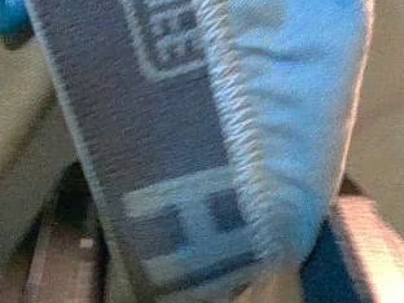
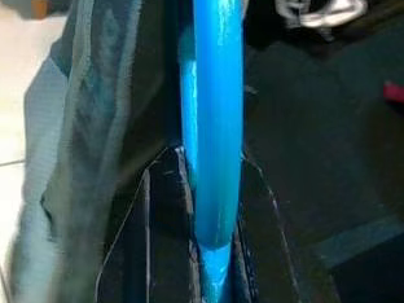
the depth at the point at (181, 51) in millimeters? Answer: 86mm
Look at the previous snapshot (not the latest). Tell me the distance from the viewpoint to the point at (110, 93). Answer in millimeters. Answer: 71mm
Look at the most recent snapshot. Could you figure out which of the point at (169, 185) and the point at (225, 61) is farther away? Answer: the point at (169, 185)
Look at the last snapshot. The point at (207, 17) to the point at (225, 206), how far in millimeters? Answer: 24mm
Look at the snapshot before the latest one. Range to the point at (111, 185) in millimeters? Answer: 75mm
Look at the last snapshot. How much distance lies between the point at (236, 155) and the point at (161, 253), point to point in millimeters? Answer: 18mm
